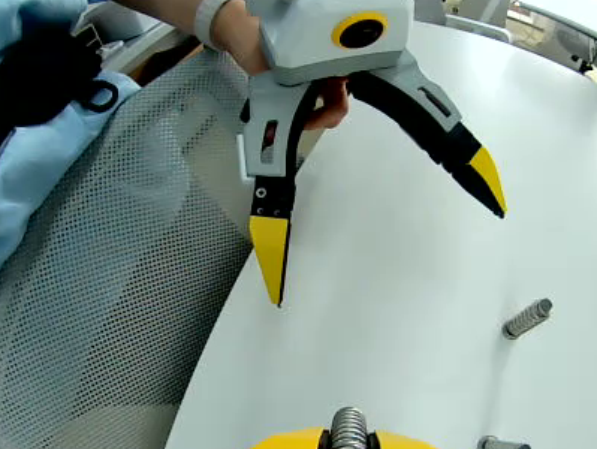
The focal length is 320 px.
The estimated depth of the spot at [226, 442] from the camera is 19.1 centimetres.
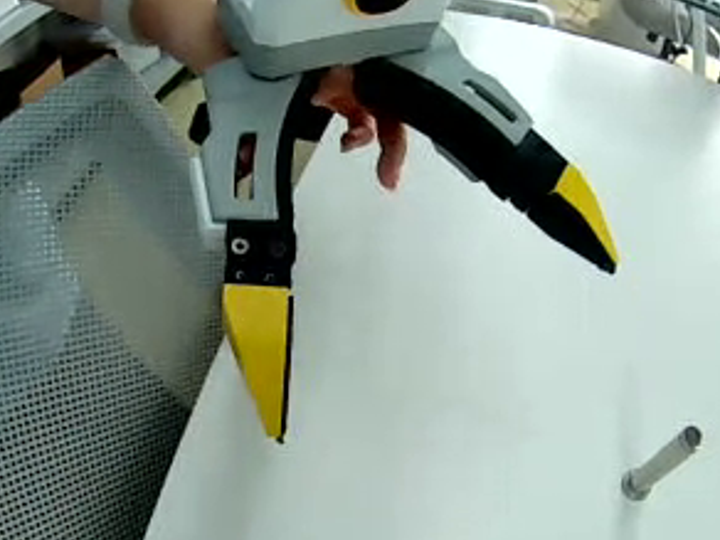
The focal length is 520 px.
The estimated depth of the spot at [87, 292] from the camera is 25.2 centimetres.
